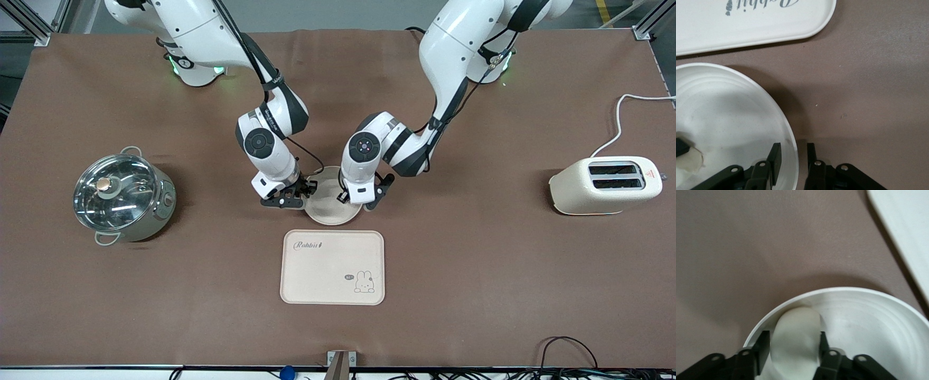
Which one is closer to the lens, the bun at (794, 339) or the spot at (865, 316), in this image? the bun at (794, 339)
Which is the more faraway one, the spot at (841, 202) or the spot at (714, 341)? the spot at (714, 341)
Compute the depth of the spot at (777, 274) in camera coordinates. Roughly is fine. 152 millimetres
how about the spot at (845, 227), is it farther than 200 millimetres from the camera no
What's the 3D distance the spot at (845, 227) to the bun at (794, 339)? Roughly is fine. 105 millimetres
